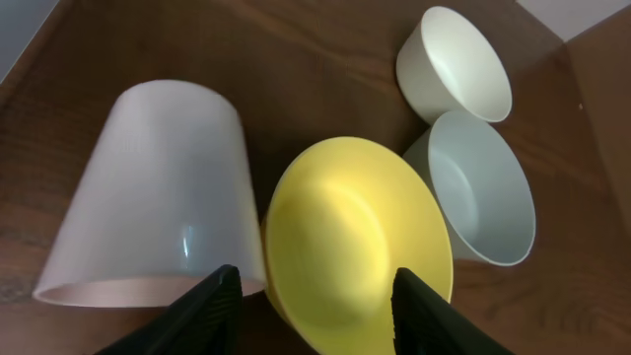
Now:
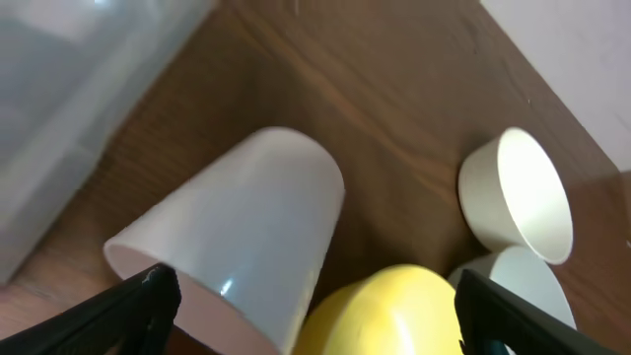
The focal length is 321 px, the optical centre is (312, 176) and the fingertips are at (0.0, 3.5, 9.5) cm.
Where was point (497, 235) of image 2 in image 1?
[437, 109]
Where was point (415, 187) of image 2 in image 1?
[353, 86]
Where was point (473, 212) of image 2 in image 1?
[414, 96]
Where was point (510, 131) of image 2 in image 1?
[430, 10]
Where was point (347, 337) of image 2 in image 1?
[313, 223]
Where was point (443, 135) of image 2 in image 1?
[372, 32]
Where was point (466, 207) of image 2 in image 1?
[407, 94]
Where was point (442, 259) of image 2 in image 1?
[392, 146]
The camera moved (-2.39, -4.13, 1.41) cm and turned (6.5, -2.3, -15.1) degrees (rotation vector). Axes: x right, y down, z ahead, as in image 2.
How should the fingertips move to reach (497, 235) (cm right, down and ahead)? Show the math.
Match in image 1: (437, 109)
Lens distortion: small
With the camera's turn undone = (437, 109) rotated by (-6.5, 2.3, 15.1) degrees = (459, 182)
Disparity in y = 182 - 235 = -53 px
Pixels from centre = 182 - 176 = 6 px
Depth = (focal length · move down - pixels from centre · move ahead) / disparity = (321 · (-4.13) - 6 · 1.41) / (-53) = (-1325.73 - 8.46) / (-53) = -1334.19 / (-53) = 25.2 cm
Right of the camera = (x - centre x) · depth / focal length = (497 - 312) · 25.2 / 321 = 14.5 cm
Down from the camera = (y - centre y) · depth / focal length = (235 - 176) · 25.2 / 321 = 4.6 cm
From the fingertips = (right, down, depth) - fingertips = (14.5, 4.6, 25.2) - (0.0, 3.5, 9.5) = (14.5, 1.1, 15.7) cm
Would the fingertips close on that exact spot? no
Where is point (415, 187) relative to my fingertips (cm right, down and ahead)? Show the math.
Match in image 1: (353, 86)
Lens distortion: small
With the camera's turn undone = (353, 86) rotated by (-6.5, 2.3, 15.1) degrees = (382, 138)
Disparity in y = 138 - 187 = -49 px
Pixels from centre = 138 - 176 = -38 px
Depth = (focal length · move down - pixels from centre · move ahead) / disparity = (321 · (-4.13) - (-38) · 1.41) / (-49) = (-1325.73 - (-53.58)) / (-49) = -1272.15 / (-49) = 26.0 cm
Right of the camera = (x - centre x) · depth / focal length = (415 - 312) · 26.0 / 321 = 8.3 cm
Down from the camera = (y - centre y) · depth / focal length = (187 - 176) · 26.0 / 321 = 0.9 cm
From the fingertips = (right, down, depth) - fingertips = (8.3, 0.9, 26.0) - (0.0, 3.5, 9.5) = (8.3, -2.6, 16.5) cm
Would the fingertips close on that exact spot? no
